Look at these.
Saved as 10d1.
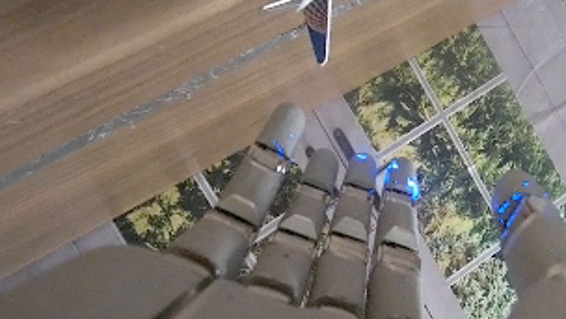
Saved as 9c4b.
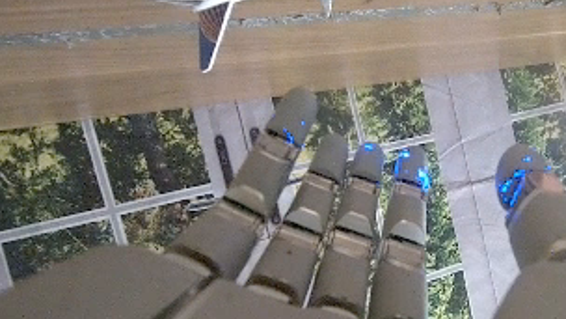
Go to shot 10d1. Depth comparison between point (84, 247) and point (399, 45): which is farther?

point (84, 247)

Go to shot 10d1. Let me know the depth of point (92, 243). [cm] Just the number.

59.5

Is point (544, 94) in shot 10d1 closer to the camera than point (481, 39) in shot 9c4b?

No

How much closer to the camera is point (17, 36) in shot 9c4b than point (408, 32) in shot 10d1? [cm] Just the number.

14.3

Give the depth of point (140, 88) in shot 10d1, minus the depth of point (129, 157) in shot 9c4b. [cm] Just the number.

-28.5

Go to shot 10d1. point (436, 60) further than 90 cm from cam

No

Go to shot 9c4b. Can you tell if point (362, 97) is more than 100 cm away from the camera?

No

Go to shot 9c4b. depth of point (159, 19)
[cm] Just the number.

32.3

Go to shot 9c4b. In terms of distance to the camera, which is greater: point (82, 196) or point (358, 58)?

point (82, 196)

